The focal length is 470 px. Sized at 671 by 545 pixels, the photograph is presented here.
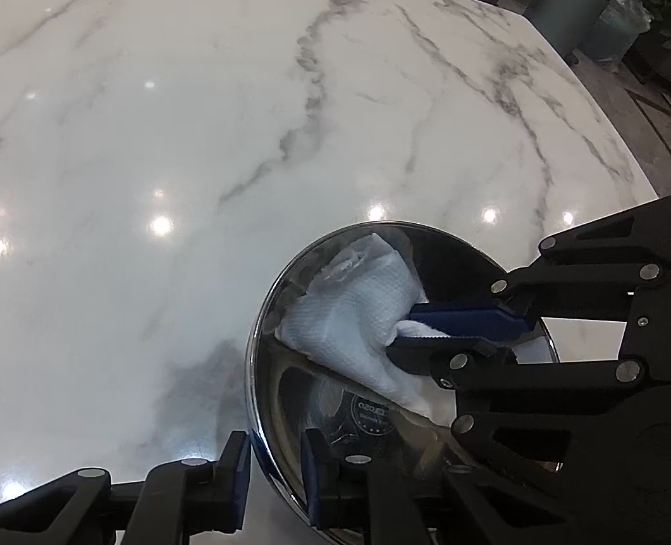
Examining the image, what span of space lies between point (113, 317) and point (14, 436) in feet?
0.235

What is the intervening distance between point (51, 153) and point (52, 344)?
0.392 feet

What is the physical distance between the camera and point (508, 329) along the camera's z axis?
0.170 metres

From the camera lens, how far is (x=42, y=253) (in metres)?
0.202

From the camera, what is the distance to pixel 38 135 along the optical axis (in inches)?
9.24

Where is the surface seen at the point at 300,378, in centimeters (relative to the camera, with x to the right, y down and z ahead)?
(-1.2, 3.8, 16.6)

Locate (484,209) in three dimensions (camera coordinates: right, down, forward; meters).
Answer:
(0.104, -0.045, 0.318)

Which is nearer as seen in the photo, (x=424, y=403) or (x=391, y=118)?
(x=424, y=403)

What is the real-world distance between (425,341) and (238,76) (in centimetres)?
23.3

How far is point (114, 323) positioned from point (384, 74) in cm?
28.6

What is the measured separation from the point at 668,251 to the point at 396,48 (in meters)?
0.334

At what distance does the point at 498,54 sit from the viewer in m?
0.471

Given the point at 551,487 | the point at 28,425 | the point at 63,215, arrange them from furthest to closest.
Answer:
1. the point at 63,215
2. the point at 28,425
3. the point at 551,487

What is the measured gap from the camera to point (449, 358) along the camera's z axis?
0.163 meters

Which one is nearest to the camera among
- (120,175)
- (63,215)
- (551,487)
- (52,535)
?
(52,535)

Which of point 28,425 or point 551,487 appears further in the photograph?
point 28,425

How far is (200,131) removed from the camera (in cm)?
27.1

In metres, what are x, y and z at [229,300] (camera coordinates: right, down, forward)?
(-0.050, 0.013, 0.222)

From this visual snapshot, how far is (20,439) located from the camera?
6.21 inches

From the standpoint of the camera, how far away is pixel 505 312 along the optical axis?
167mm

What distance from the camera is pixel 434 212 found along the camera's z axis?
29.8 centimetres

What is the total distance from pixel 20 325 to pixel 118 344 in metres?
0.050

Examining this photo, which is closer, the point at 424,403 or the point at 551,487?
the point at 551,487
